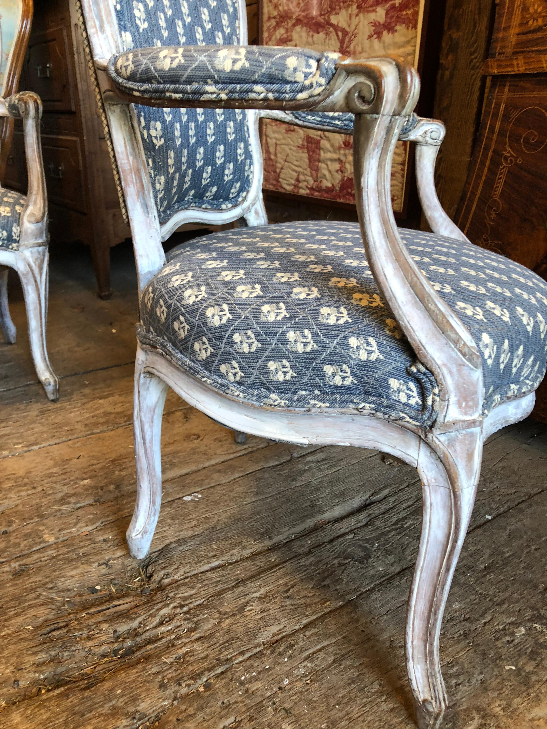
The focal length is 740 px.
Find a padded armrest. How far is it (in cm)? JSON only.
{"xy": [223, 74], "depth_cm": 73.8}
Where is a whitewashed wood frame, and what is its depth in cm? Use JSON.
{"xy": [404, 296], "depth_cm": 75.6}
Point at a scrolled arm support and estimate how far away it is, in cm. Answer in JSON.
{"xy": [373, 166], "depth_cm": 74.9}
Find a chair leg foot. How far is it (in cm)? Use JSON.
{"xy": [146, 456], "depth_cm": 110.8}
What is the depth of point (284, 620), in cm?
111.2
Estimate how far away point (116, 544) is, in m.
1.27
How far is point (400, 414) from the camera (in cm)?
77.7
